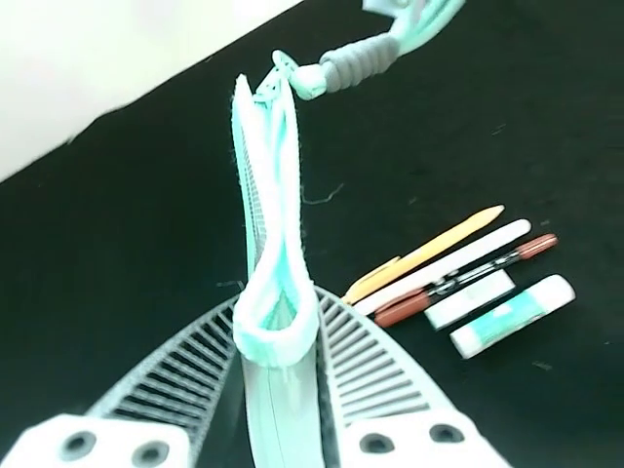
which is nearer, point (x=515, y=415) or point (x=329, y=119)
point (x=515, y=415)
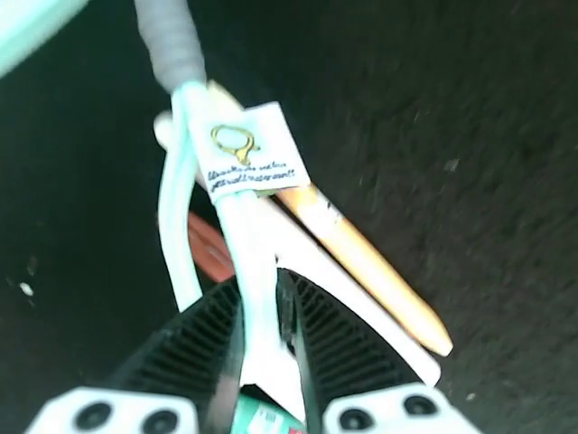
which is nearer, the paper tag at (x=254, y=158) or point (x=461, y=43)
the paper tag at (x=254, y=158)
